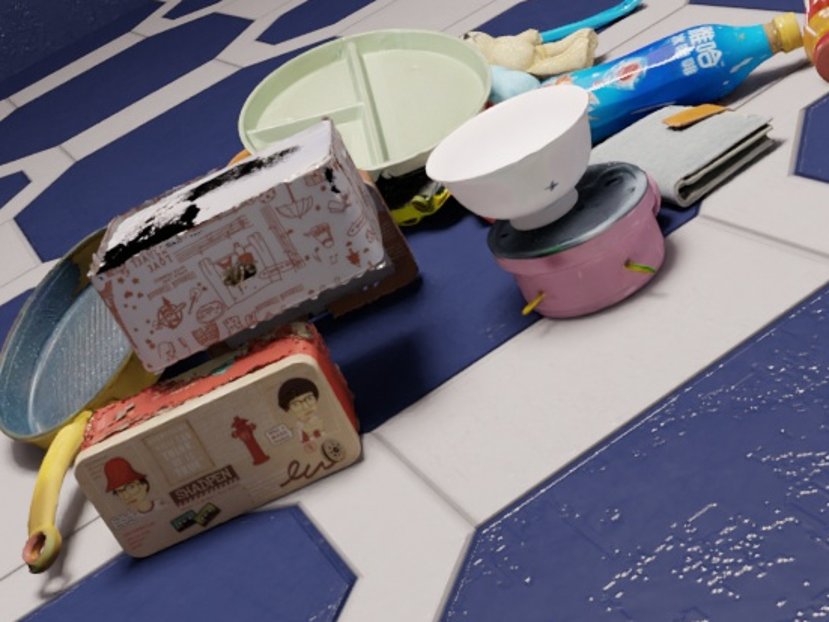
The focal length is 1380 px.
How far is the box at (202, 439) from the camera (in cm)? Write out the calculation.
Edges: (86, 497), (346, 382)
Real span ≈ 18.3 cm
Span in the image = √((346 − 86)² + (497 − 382)²) = 284 px
Depth = focal length × real span / span in the image = 1380 × 18.3 / 284 = 88.9 cm
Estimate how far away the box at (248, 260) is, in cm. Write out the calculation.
Edges: (110, 315), (376, 189)
Real span ≈ 20.6 cm
Span in the image = √((376 − 110)² + (315 − 189)²) = 294 px
Depth = focal length × real span / span in the image = 1380 × 20.6 / 294 = 96.7 cm
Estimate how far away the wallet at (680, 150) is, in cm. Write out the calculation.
Edges: (590, 160), (770, 124)
Real span ≈ 13.9 cm
Span in the image = √((770 − 590)² + (160 − 124)²) = 184 px
Depth = focal length × real span / span in the image = 1380 × 13.9 / 184 = 104.2 cm
